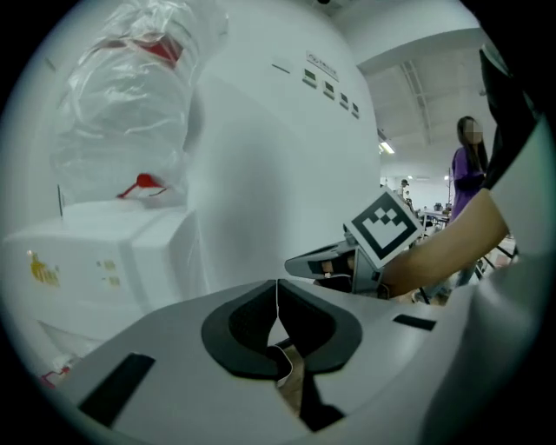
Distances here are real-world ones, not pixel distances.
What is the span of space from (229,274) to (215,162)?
1.041 ft

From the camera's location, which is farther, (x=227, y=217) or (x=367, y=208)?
(x=227, y=217)

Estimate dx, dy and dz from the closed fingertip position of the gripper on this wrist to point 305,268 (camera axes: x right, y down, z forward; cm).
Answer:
(3.1, 1.5, 6.9)

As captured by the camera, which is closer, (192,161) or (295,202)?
(192,161)

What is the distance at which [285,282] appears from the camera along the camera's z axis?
0.318ft

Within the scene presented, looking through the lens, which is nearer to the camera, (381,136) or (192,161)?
(192,161)

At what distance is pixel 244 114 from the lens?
314mm

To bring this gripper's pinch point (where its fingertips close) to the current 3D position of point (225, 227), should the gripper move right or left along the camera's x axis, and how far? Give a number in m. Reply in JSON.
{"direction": "left", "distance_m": 0.150}

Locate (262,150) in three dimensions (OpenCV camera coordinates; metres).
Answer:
(-0.045, -0.206, 0.360)

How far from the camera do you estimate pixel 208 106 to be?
10.32 inches

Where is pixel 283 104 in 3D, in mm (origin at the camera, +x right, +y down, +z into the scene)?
(20, -400, 366)

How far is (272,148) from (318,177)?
21.1cm

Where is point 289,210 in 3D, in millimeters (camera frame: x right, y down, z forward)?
(40, -33, 435)

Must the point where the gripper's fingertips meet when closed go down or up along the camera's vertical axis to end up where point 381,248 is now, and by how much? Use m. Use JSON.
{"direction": "up", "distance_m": 0.026}

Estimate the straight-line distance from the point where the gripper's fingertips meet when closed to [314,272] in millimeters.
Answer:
76

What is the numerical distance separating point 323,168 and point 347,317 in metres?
0.525

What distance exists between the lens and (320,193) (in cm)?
49.3

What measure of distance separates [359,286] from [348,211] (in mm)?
566

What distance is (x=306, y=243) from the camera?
493mm

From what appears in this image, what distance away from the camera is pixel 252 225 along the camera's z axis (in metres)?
0.379

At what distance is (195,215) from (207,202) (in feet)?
0.149

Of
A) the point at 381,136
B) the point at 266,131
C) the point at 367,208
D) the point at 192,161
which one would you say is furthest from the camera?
the point at 381,136

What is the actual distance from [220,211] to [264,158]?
20.0 centimetres

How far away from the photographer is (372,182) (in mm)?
725

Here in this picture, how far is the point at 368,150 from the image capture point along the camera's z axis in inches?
26.56

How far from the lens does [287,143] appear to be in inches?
15.61

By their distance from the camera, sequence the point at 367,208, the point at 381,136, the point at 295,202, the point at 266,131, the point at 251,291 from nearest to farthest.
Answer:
1. the point at 251,291
2. the point at 367,208
3. the point at 266,131
4. the point at 295,202
5. the point at 381,136
